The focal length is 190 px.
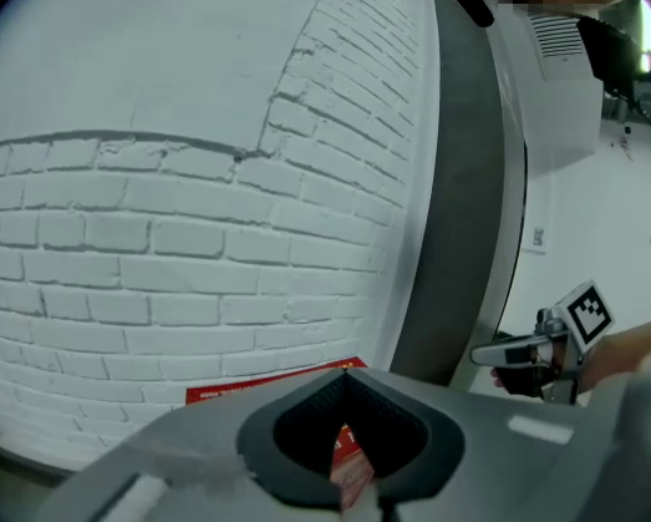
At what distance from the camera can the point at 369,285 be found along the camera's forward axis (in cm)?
46.7

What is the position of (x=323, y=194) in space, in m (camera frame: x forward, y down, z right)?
(0.361, -0.131, -0.005)

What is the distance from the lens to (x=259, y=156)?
0.953 feet

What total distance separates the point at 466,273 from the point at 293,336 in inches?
16.80

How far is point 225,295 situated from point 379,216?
374 mm

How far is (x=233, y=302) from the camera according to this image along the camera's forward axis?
0.32 meters

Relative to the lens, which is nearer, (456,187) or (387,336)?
(456,187)

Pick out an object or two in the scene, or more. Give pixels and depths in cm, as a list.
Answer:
- box (210, 393): 29.5 cm
- wall (158, 236): 23.9 cm
- pillar (457, 198): 40.7 cm

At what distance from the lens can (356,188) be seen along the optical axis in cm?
39.5

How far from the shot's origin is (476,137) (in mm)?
356

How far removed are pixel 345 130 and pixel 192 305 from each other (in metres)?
0.45

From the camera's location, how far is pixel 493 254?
1.082 ft

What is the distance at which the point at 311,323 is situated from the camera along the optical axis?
1.330 ft

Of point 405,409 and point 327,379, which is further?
point 327,379

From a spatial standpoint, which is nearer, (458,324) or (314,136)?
(314,136)

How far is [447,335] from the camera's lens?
15.70 inches

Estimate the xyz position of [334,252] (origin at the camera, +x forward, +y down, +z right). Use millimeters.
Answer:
(399, -19, 18)

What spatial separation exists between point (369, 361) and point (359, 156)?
572 mm
